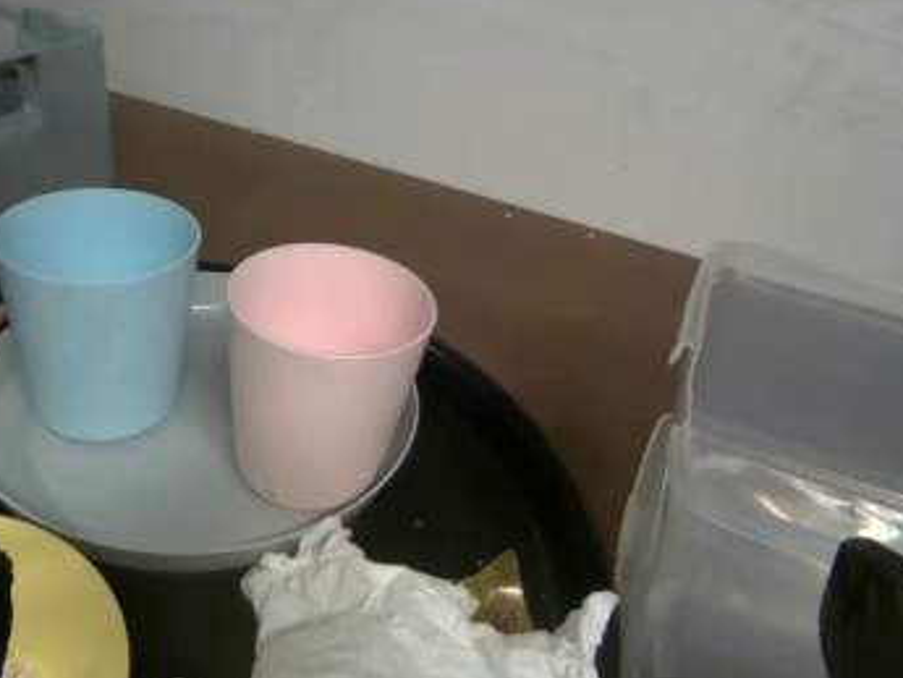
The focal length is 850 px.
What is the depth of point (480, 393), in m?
0.39
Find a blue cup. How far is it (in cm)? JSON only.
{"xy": [95, 244], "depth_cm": 35.3}
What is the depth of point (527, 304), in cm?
51.8
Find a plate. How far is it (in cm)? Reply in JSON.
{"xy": [147, 496], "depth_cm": 32.9}
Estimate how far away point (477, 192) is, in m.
0.65
